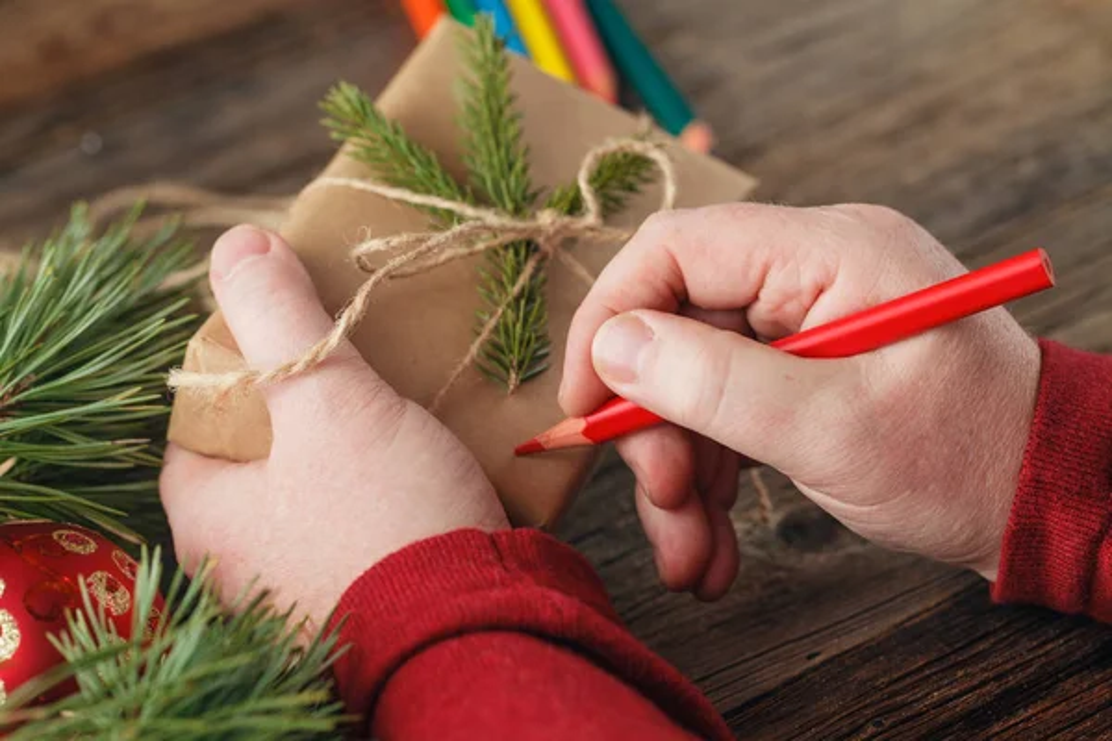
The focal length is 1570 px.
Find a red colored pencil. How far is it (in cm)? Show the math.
Position in the image: (840, 339)
Opposite edges: (514, 451), (1048, 265)
Size in the image = √((1048 - 514)² + (451 - 265)²) = 565 px
Actual size ≈ 15.4 cm
Depth = focal length · actual size / size in the image = 1570 · 15.4 / 565 = 42.8 cm
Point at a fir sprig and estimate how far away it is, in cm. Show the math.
Position in the image: (486, 188)
Opposite edges: (464, 43), (545, 365)
Size in the image = √((545 - 464)² + (365 - 43)²) = 332 px
Actual size ≈ 10.9 cm
Depth = focal length · actual size / size in the image = 1570 · 10.9 / 332 = 51.5 cm
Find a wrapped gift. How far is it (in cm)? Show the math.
Position in the image: (447, 293)
Opposite edges: (247, 460), (614, 110)
Size in the image = √((614 - 247)² + (460 - 110)²) = 507 px
Actual size ≈ 16.2 cm
Depth = focal length · actual size / size in the image = 1570 · 16.2 / 507 = 50.2 cm
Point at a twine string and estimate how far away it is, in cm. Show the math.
Position in the image: (453, 251)
Opposite edges: (175, 388), (668, 162)
Size in the image = √((668 - 175)² + (388 - 162)²) = 542 px
Actual size ≈ 17.1 cm
Depth = focal length · actual size / size in the image = 1570 · 17.1 / 542 = 49.5 cm
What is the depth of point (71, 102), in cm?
64.0
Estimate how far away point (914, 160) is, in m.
0.626
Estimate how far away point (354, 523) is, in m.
0.449
